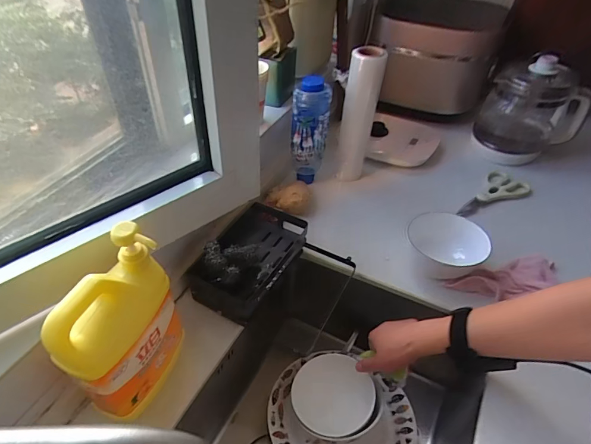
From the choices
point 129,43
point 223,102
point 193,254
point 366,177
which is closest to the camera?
point 129,43

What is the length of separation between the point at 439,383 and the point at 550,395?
28.5 cm

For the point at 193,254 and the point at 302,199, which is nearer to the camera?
the point at 193,254

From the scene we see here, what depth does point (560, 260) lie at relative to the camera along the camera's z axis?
773 mm

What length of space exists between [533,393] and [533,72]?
684mm

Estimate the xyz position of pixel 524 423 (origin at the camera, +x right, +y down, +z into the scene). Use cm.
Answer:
(27.2, 24.5, 47.2)

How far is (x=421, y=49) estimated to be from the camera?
0.99 meters

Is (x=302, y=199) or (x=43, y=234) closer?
(x=43, y=234)

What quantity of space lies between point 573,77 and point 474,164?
0.23 meters

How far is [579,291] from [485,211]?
424mm

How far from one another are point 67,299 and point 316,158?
22.40 inches

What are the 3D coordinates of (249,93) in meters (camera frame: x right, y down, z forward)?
(-0.092, -0.238, 0.735)

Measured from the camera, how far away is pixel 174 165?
2.159 feet

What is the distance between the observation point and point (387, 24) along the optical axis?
3.213 feet

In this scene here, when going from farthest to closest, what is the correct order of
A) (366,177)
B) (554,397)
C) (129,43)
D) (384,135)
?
1. (384,135)
2. (366,177)
3. (554,397)
4. (129,43)

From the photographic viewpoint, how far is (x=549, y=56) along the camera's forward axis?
85.6 cm

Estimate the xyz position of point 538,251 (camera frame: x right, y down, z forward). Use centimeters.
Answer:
(45.6, 6.1, 78.5)

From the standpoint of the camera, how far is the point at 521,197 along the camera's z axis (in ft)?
2.79

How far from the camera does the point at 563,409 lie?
471mm

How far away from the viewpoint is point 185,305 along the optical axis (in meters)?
0.59

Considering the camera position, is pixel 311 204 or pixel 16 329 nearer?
pixel 16 329

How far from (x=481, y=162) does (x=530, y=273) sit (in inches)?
13.38

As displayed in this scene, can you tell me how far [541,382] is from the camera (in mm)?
489
